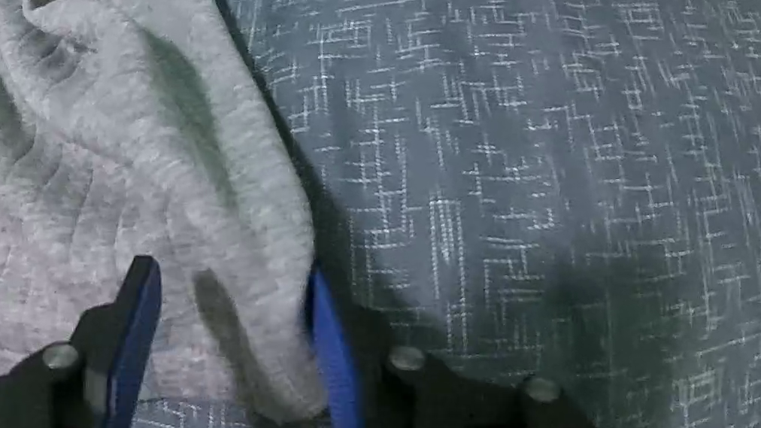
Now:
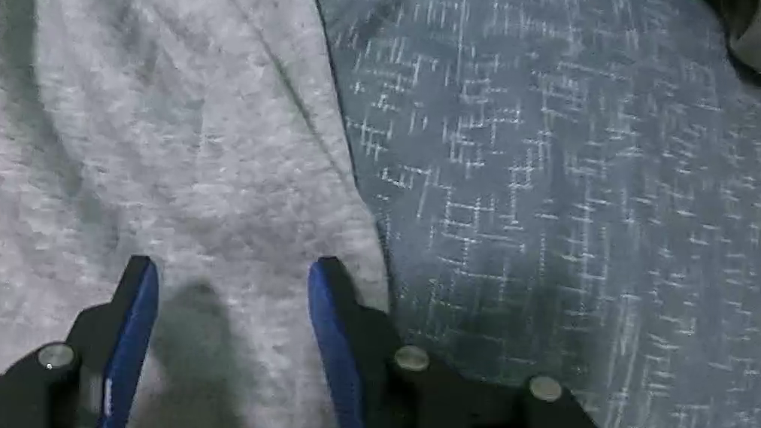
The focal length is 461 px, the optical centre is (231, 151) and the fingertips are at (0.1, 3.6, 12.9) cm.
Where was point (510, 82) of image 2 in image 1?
[291, 43]
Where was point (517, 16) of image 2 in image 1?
out of view
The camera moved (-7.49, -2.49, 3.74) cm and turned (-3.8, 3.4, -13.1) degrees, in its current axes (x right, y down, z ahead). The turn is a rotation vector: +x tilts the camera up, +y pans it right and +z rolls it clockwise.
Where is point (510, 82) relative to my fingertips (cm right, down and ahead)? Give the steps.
Same point in image 1: (291, 43)
Lens distortion: too large to triangulate
Depth by eye ≈ 13.8 cm
Right of the camera ≈ 9.7 cm
Down from the camera ≈ -2.4 cm
Offset = (right, down, depth) − fingertips = (9.7, -2.4, 13.8) − (0.1, 3.6, 12.9) = (9.6, -6.0, 0.9) cm
Between the fingers? no
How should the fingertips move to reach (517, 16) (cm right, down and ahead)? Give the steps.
Same point in image 1: out of view, so can't triangulate
Depth by eye ≈ 14.5 cm
Right of the camera ≈ 10.9 cm
Down from the camera ≈ -5.1 cm
Offset = (right, down, depth) − fingertips = (10.9, -5.1, 14.5) − (0.1, 3.6, 12.9) = (10.8, -8.7, 1.6) cm
Between the fingers? no
